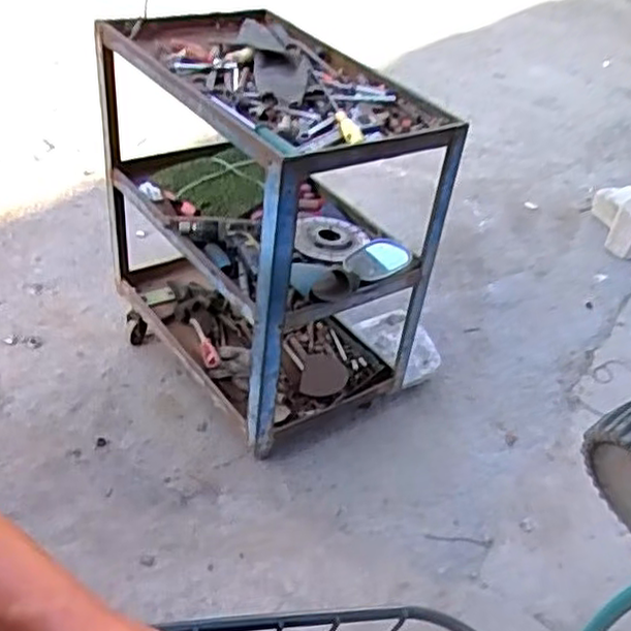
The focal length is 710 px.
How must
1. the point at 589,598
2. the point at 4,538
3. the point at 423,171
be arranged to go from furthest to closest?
the point at 423,171
the point at 589,598
the point at 4,538

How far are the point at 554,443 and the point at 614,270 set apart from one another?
0.829 meters

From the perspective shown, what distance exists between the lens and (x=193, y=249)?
1.444 m

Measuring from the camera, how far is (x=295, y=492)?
142.0 centimetres

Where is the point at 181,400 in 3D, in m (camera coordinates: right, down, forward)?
(-0.313, 0.199, 1.686)

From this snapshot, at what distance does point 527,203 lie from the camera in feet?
8.633

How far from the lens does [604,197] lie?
2495 millimetres

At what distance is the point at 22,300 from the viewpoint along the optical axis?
6.682ft

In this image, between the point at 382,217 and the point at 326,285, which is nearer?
the point at 326,285

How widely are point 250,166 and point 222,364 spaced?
463mm

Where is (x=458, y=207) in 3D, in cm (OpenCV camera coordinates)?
(51.5, -39.2, 257.4)

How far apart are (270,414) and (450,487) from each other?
1.381 feet

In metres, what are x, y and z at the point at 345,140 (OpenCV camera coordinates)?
(0.049, -0.282, 1.170)

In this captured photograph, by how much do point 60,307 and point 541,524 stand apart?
1.371 metres

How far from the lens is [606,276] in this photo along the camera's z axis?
220.8 cm

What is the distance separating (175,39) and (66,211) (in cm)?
109.0

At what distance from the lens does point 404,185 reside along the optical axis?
2655 mm

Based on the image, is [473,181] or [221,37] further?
[473,181]

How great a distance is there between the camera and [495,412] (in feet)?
5.613

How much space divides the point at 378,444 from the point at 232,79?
31.15 inches

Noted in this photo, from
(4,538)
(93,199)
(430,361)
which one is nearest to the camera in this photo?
(4,538)

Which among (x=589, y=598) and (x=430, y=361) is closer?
(x=589, y=598)

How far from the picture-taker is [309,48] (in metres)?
1.482
